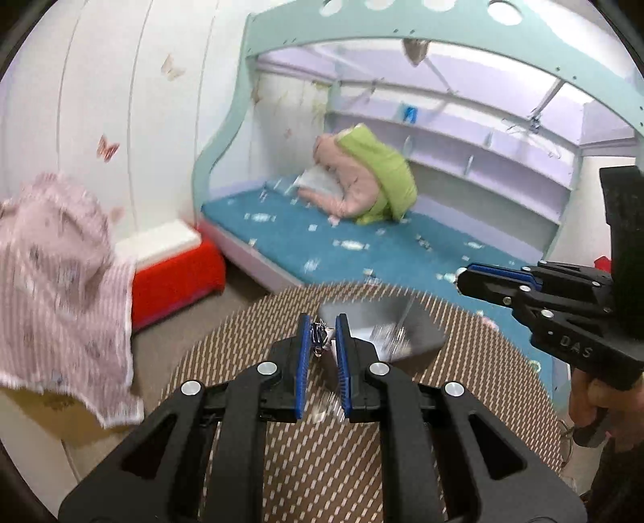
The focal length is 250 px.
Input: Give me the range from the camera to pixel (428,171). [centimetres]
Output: 154.4 cm.
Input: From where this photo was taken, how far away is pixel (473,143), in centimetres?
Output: 118.8 cm.
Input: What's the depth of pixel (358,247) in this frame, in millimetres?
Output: 1156 mm.
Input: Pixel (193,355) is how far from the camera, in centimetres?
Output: 26.9 cm.
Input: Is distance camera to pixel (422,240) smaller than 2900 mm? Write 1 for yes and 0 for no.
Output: 1
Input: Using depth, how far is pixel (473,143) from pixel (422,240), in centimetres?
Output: 71.3 cm.
